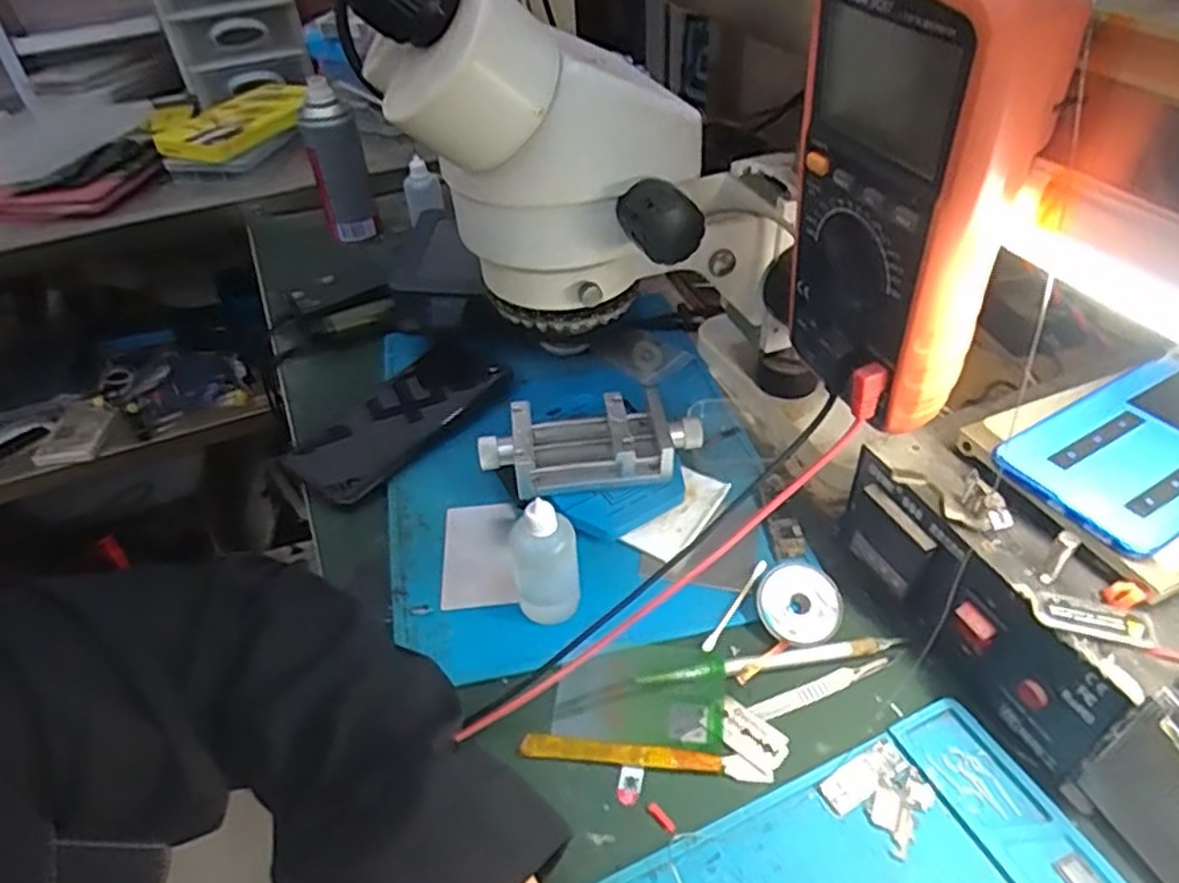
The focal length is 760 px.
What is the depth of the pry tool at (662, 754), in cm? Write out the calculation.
Edge pixels: (519, 744), (772, 772)
Real size parallel to the image plane ≈ 12.4 cm
Size in the image = √((772 - 519)² + (772 - 744)²) = 255 px
Distance from the camera = focal length × real size / size in the image = 760 × 12.4 / 255 = 37.0 cm
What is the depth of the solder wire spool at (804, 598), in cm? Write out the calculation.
Edge pixels: (756, 604), (843, 604)
Real size parallel to the image plane ≈ 4.8 cm
Size in the image = 843 - 756 = 87 px
Distance from the camera = focal length × real size / size in the image = 760 × 4.8 / 87 = 41.9 cm
